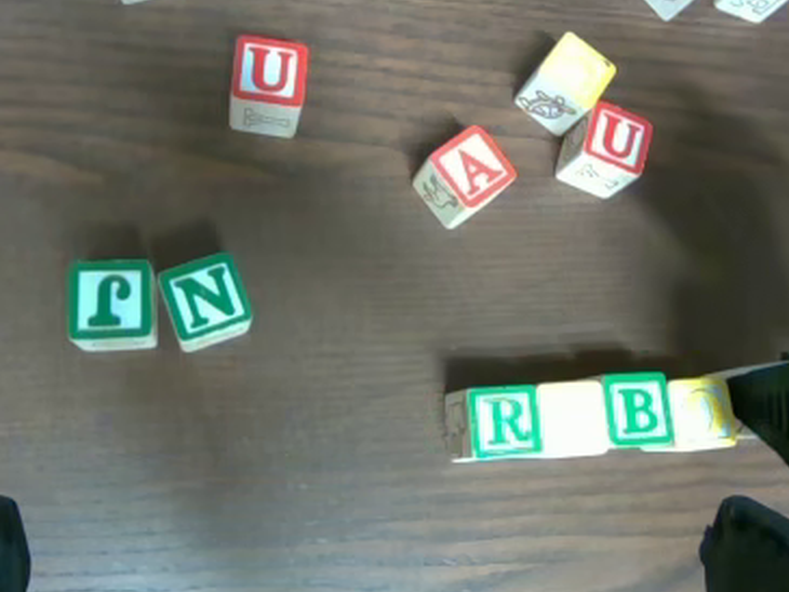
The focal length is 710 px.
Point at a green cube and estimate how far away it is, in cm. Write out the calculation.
Pixel: (204, 286)
Edge pixels: (193, 261), (219, 339)
Size in the image = √((219 - 193)² + (339 - 261)²) = 82 px
Real size ≈ 3.1 cm
Depth = focal length × real size / size in the image = 710 × 3.1 / 82 = 26.8 cm
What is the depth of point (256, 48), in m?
0.294
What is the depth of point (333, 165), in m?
0.323
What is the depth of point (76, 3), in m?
0.316
